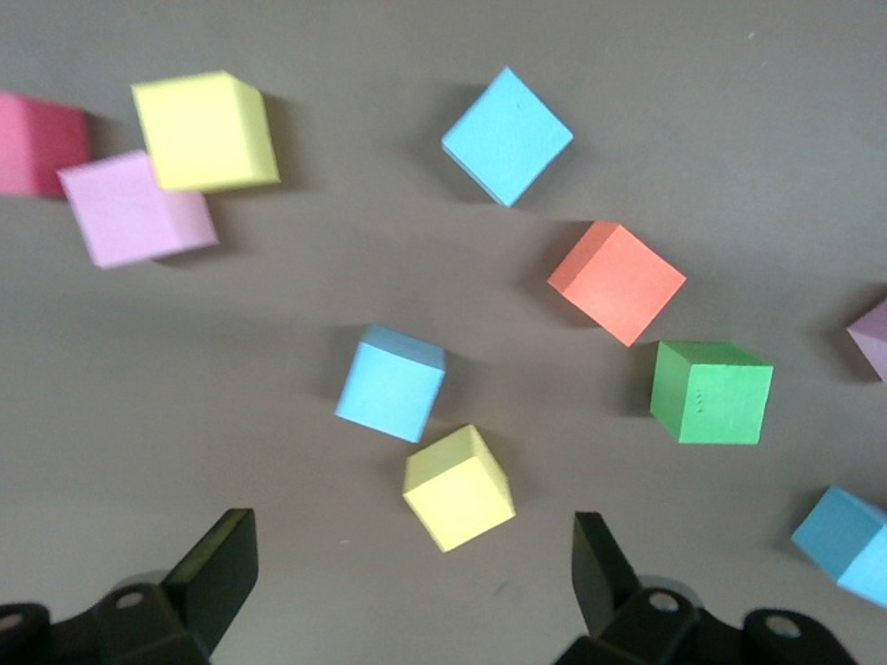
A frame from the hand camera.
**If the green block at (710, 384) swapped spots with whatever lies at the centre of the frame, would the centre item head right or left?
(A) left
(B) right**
B

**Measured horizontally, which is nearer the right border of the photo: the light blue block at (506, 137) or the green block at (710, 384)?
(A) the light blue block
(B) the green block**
B

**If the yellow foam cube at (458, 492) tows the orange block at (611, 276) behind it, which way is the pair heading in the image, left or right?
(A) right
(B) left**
B

